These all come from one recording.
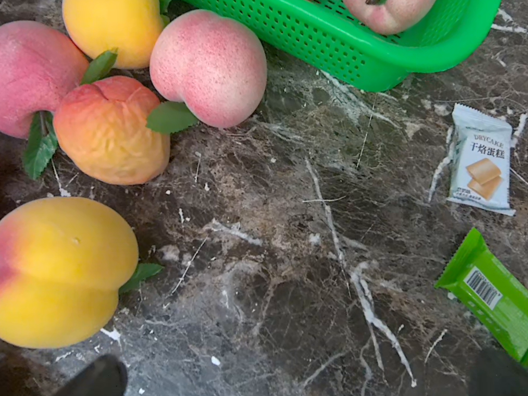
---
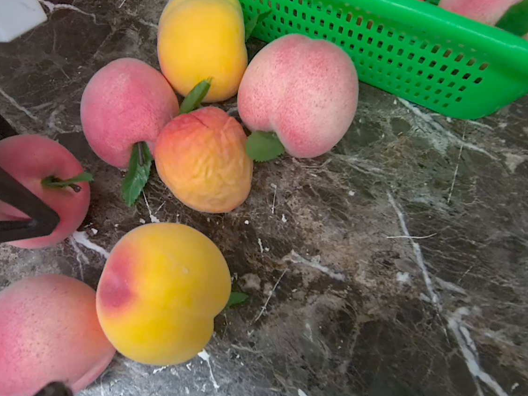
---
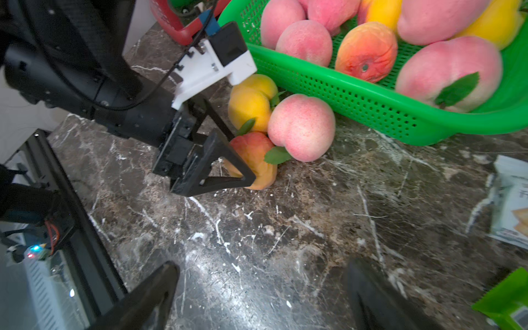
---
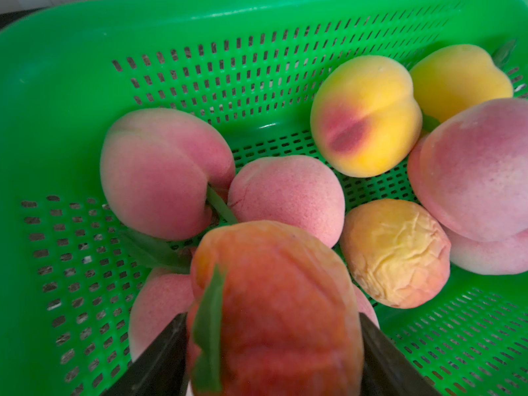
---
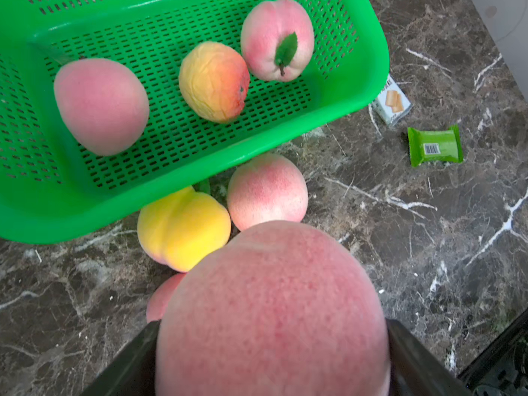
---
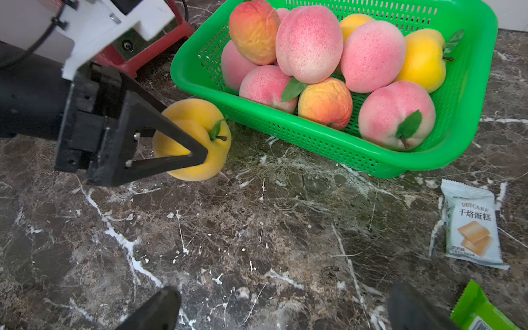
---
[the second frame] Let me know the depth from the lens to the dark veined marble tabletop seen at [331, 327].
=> Roughly 229 mm
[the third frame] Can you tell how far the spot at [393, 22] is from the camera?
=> Roughly 247 mm
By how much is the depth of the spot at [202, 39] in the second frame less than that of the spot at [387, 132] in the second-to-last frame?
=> 129 mm
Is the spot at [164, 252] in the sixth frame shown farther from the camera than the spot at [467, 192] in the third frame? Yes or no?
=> Yes
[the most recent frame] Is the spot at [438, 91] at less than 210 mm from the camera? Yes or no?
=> No
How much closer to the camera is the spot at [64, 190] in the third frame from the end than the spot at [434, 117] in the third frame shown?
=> 30 mm
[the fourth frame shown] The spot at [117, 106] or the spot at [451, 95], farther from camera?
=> The spot at [451, 95]
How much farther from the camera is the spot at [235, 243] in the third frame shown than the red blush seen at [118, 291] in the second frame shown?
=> 89 mm
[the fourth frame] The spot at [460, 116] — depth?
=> Roughly 134 mm
